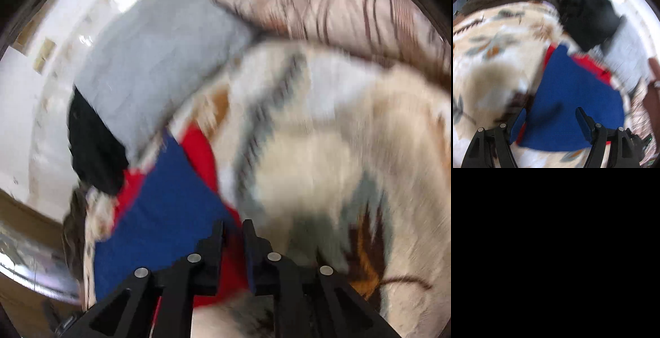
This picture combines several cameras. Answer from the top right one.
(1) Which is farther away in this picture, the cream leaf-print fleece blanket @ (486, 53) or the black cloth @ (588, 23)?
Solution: The black cloth, it's more distant.
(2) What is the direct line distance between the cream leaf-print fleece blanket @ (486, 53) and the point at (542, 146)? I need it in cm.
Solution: About 21.5 centimeters.
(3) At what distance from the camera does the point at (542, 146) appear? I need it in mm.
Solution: Looks like 112 millimeters.
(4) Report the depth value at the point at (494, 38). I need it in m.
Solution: The camera is 0.152 meters from the point at (494, 38).
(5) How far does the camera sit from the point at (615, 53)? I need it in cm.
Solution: 32.6 centimeters from the camera.
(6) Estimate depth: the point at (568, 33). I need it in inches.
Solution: I'd say 13.3 inches.
